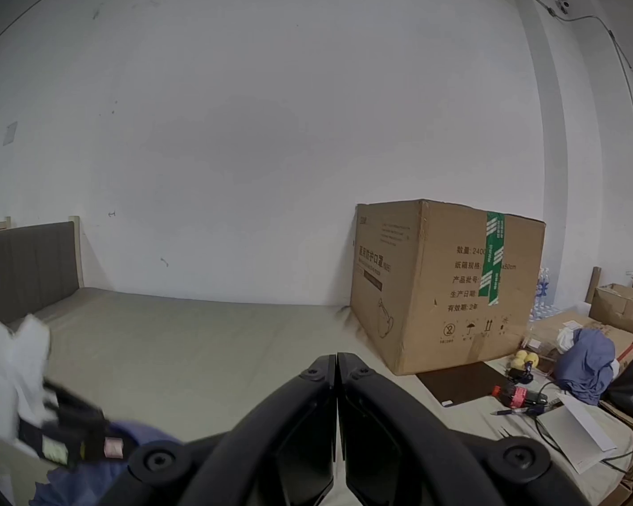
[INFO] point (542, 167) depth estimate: 129.0 cm.
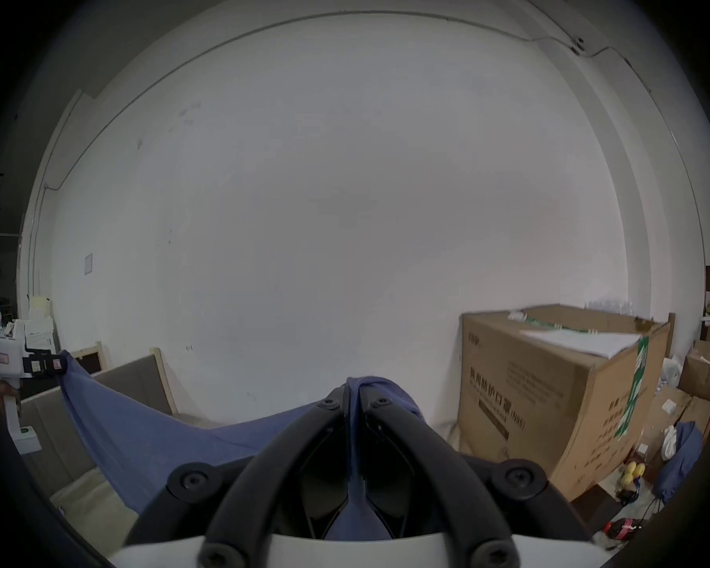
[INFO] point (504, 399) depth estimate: 47.3 cm.
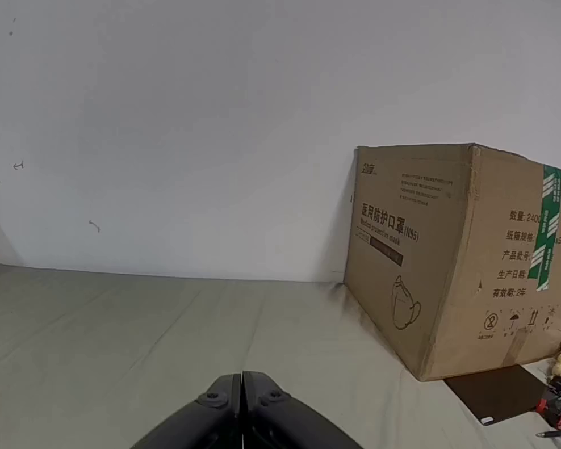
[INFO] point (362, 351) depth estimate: 72.8 cm.
